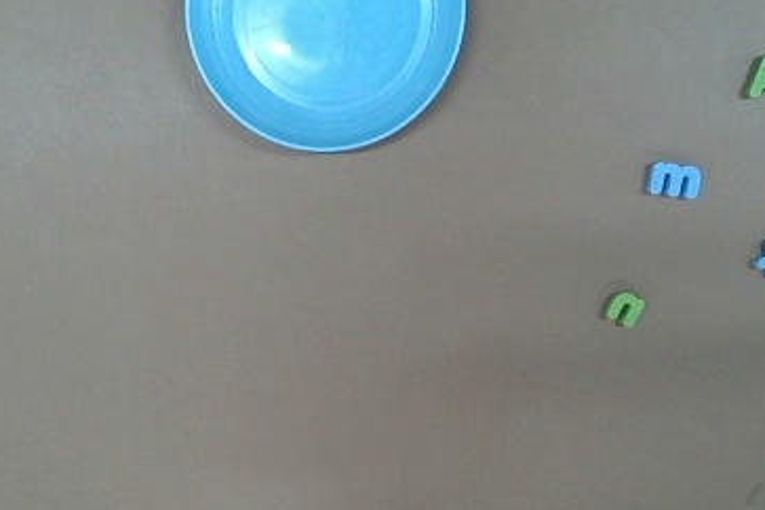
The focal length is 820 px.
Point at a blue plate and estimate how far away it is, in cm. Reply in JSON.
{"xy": [325, 3], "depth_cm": 59.7}
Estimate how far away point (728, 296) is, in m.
0.632
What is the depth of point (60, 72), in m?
0.615
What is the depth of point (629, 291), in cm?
63.3
